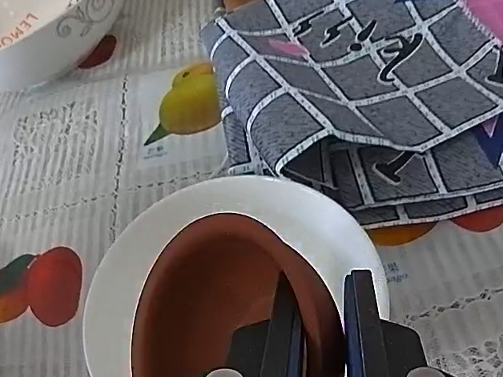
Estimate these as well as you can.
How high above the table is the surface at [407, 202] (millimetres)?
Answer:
19 millimetres
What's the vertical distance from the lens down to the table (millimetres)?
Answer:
223 millimetres
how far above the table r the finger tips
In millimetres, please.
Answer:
101 millimetres
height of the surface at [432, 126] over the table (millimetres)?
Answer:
31 millimetres
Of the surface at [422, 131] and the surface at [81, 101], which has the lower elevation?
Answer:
the surface at [81, 101]
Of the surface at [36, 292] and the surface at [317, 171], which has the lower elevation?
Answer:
the surface at [36, 292]
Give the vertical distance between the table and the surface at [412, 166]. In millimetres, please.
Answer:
20 millimetres
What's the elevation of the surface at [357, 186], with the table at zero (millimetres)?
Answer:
24 millimetres
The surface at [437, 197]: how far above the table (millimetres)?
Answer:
17 millimetres
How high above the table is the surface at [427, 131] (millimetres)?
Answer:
32 millimetres
